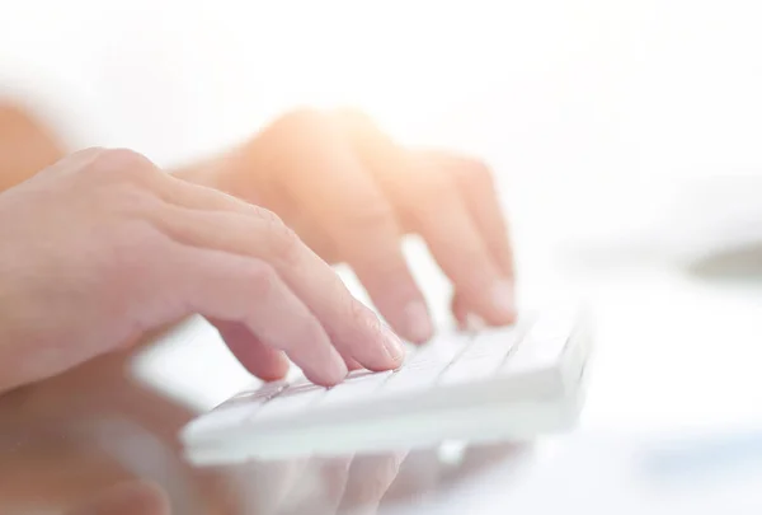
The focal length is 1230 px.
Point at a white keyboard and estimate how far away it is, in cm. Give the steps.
Position in the image: (413, 398)
Edges: (184, 444), (584, 364)
Apparent size = sqrt((584 - 184)**2 + (444 - 364)**2) = 408 px
Actual size ~ 12.5 cm
Distance from the camera = focal length * actual size / apparent size = 1230 * 12.5 / 408 = 37.7 cm
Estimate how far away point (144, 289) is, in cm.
41.1
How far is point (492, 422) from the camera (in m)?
0.361
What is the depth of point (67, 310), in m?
0.408
